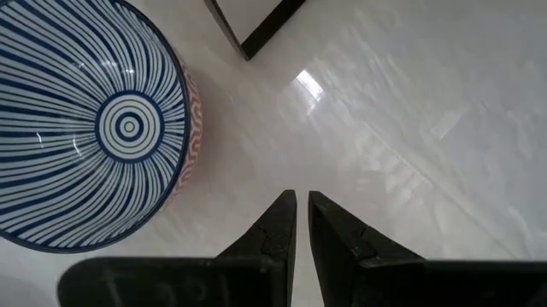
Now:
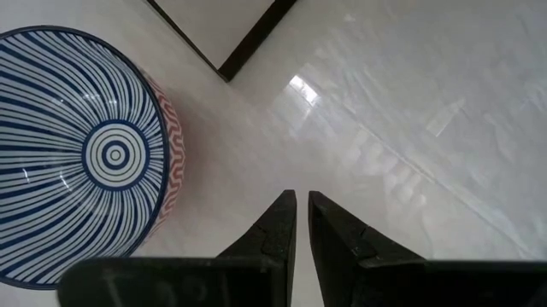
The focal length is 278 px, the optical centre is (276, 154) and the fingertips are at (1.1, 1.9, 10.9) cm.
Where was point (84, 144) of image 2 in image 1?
[98, 113]
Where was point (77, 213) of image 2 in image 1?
[87, 182]
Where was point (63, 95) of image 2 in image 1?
[79, 60]
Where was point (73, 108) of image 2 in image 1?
[88, 75]
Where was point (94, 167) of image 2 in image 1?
[107, 137]
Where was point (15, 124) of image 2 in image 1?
[31, 88]
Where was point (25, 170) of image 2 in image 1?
[39, 134]
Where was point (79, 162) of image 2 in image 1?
[92, 131]
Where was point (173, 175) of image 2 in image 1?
[191, 146]
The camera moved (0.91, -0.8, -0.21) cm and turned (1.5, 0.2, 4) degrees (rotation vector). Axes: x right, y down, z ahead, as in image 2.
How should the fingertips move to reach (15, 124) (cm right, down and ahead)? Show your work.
Same point in image 1: (31, 88)
Lens distortion: small
With the camera's turn undone = (31, 88) rotated by (-1.5, -0.2, -4) degrees = (27, 113)
Disparity in x = 27 - 15 = 12 px
Pixels from centre = 27 - 276 = -249 px
Depth = (focal length * move right - pixels from centre * move ahead) / disparity = (278 * 0.91 - (-249) * (-0.21)) / 12 = (252.98 - 52.29) / 12 = 200.69 / 12 = 16.7 cm
Right of the camera ~ -15.9 cm
Down from the camera ~ -1.8 cm
From the fingertips = (right, down, depth) - fingertips = (-15.9, -1.8, 16.7) - (1.1, 1.9, 10.9) = (-17.0, -3.7, 5.8) cm
Between the fingers? no
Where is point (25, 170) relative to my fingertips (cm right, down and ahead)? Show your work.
Same point in image 1: (39, 134)
Lens distortion: small
With the camera's turn undone = (39, 134) rotated by (-1.5, -0.2, -4) degrees = (37, 158)
Disparity in x = 37 - 25 = 12 px
Pixels from centre = 37 - 276 = -239 px
Depth = (focal length * move right - pixels from centre * move ahead) / disparity = (278 * 0.91 - (-239) * (-0.21)) / 12 = (252.98 - 50.19) / 12 = 202.79 / 12 = 16.9 cm
Right of the camera ~ -15.5 cm
Down from the camera ~ 0.9 cm
From the fingertips = (right, down, depth) - fingertips = (-15.5, 0.9, 16.9) - (1.1, 1.9, 10.9) = (-16.6, -1.0, 6.0) cm
Between the fingers? no
